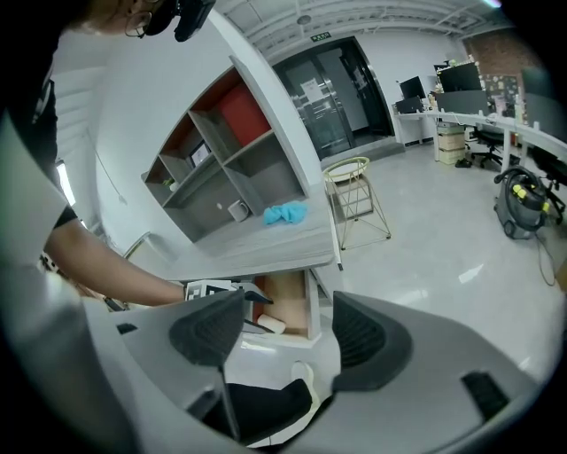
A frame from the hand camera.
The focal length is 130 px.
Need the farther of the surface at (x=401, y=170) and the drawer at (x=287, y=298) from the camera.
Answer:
the surface at (x=401, y=170)
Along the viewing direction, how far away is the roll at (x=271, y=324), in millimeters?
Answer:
359 millimeters
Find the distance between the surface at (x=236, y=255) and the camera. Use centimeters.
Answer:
43.0 centimeters
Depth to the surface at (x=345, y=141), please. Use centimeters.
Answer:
279.9 centimeters
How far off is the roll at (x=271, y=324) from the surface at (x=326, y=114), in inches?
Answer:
149.5 inches
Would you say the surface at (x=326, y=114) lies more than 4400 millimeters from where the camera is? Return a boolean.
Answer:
false
